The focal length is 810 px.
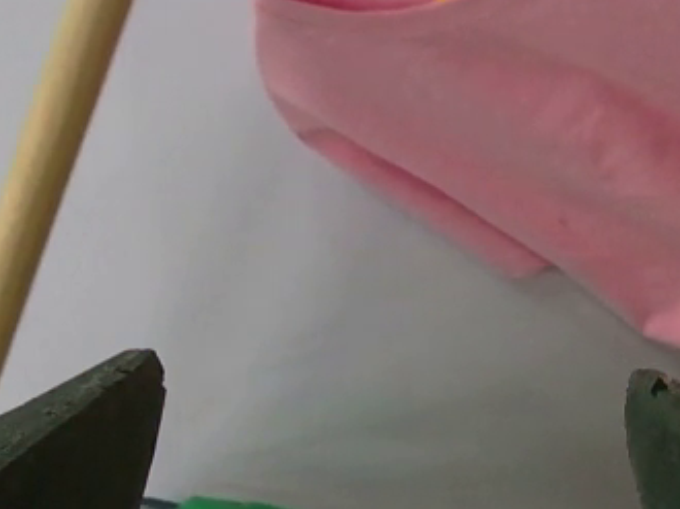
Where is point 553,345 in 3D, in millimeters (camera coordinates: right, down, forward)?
(178, 76, 658)

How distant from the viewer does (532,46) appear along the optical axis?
0.43 meters

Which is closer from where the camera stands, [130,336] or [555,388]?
[130,336]

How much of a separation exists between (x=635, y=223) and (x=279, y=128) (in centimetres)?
26.1

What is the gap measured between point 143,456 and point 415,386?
1.718 ft

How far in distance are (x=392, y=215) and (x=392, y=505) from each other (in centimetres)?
24.8

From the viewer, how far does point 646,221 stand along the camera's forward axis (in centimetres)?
52.3

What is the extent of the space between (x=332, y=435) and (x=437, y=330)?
121 mm

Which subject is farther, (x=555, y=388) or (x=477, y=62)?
(x=555, y=388)

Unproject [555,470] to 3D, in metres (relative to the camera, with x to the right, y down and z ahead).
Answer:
(0.187, 0.188, 0.685)

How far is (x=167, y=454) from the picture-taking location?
0.64 m

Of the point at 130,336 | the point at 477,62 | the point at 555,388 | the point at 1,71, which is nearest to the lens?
the point at 477,62

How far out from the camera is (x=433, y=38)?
17.34 inches

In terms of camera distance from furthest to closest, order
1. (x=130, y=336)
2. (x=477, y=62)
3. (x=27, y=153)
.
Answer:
(x=130, y=336)
(x=477, y=62)
(x=27, y=153)

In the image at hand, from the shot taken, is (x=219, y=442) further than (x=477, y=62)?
Yes

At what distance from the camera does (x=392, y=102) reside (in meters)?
0.49

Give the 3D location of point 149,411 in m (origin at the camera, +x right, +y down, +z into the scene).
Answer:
(-0.034, 0.028, 0.145)

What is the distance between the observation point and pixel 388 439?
659mm

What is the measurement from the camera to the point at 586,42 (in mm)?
419

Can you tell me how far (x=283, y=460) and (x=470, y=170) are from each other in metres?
0.29

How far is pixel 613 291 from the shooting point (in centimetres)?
57.9

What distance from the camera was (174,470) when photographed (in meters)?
0.64

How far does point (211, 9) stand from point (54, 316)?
25.1 centimetres
